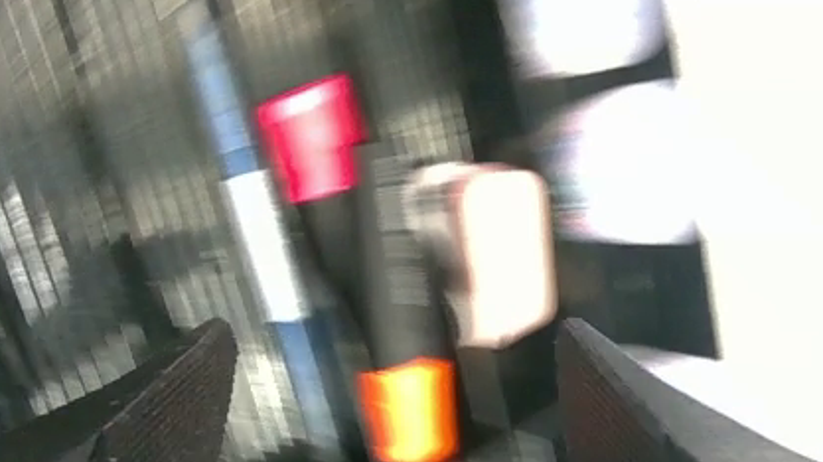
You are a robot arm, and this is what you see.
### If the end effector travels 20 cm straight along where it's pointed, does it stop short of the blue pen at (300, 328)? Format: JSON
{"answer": false}

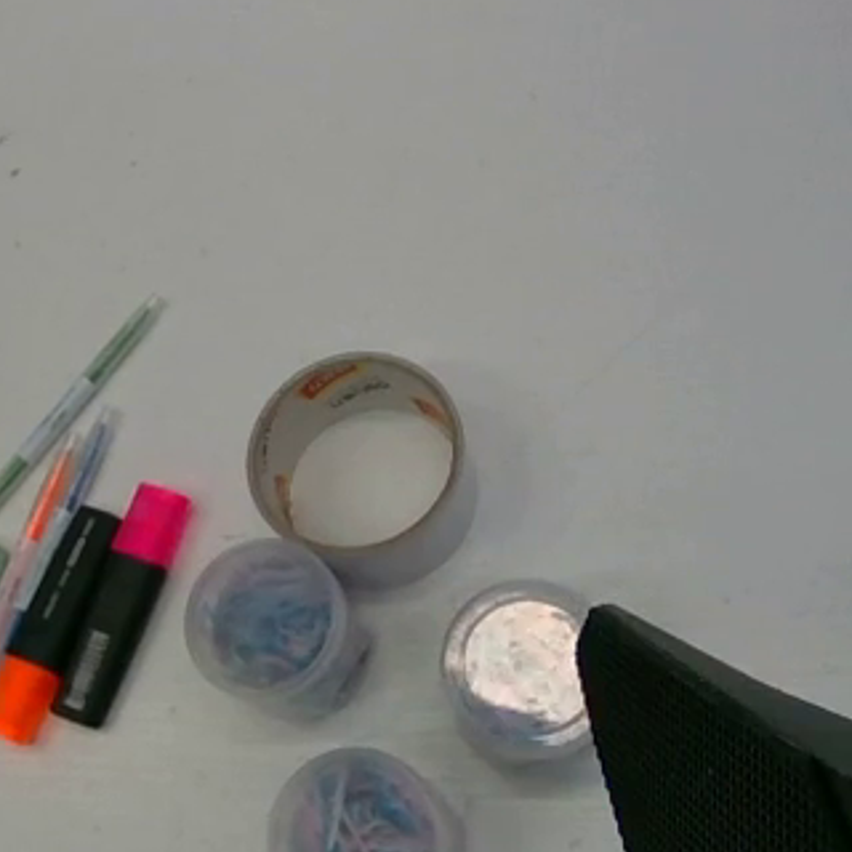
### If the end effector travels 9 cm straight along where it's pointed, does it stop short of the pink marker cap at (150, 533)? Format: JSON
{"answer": true}

